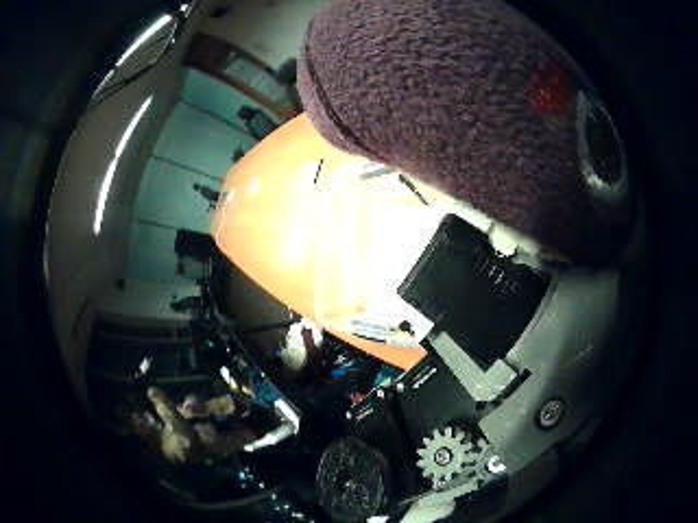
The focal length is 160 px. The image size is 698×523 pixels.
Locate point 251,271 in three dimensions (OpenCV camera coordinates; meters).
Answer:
(-0.651, 0.097, 1.033)

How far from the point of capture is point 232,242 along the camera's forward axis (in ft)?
4.499

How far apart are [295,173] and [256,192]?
54.3cm

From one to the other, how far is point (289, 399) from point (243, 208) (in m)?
1.518

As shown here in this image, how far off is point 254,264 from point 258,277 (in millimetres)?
119

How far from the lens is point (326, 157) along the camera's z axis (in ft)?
2.556

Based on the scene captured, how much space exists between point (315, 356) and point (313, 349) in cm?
6.5

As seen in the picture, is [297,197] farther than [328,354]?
No

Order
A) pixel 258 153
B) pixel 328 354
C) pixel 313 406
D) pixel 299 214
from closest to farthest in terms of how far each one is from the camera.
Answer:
pixel 313 406, pixel 299 214, pixel 328 354, pixel 258 153

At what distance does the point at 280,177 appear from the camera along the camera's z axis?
1.020 meters

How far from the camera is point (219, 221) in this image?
1.877 meters

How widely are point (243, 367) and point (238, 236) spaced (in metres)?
1.057

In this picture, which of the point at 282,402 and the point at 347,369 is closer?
the point at 282,402

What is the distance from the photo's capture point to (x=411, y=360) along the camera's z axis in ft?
1.380

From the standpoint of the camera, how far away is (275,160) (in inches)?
44.75

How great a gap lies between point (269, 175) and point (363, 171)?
103.6cm

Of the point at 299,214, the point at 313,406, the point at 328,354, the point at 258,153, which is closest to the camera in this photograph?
the point at 313,406

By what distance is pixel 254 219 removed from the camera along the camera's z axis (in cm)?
114.6

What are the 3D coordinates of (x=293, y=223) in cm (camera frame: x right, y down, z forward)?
(-28.1, -17.9, 83.5)

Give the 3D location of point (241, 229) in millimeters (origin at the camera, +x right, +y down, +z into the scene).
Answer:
(-926, -240, 1279)

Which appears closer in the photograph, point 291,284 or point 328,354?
point 291,284

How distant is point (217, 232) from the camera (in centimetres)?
185.8

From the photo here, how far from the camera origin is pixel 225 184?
215.4 cm
